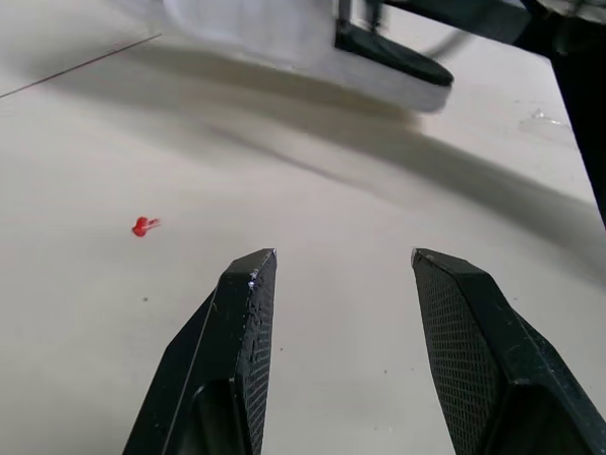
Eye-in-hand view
Compute the norm of the vector from the point at <278, 184> to the point at <524, 340>. In cm, please.
18.2 cm

nearer the camera? the point at <278, 184> or the point at <142, 209>
the point at <142, 209>

Which is the far one, the point at <377, 175> or the point at <231, 331>?
the point at <377, 175>

Determine whether the point at <524, 340> is positioned at a distance of less than 10 cm from the camera.
yep

Let me know the depth of the point at <567, 258>. In cm, please.
23.9 cm

